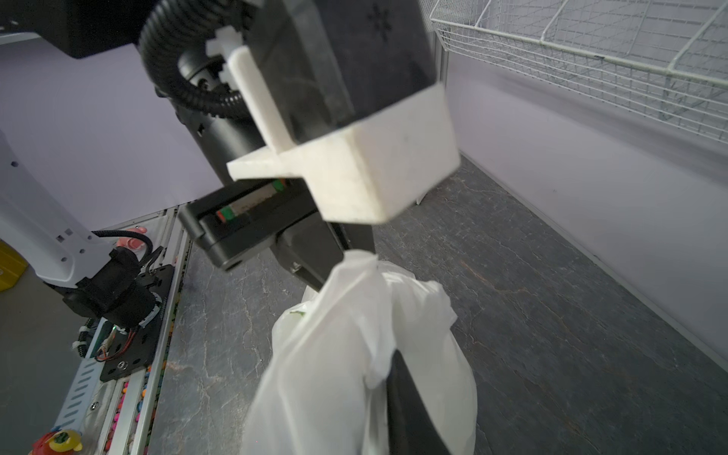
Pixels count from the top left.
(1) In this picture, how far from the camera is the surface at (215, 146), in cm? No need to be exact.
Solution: 13 centimeters
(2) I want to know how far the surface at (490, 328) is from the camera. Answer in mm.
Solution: 377 millimeters
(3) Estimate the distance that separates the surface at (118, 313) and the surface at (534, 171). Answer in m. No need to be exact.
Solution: 0.79 meters
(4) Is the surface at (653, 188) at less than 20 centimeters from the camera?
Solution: No
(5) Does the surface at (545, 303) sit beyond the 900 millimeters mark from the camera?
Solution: No
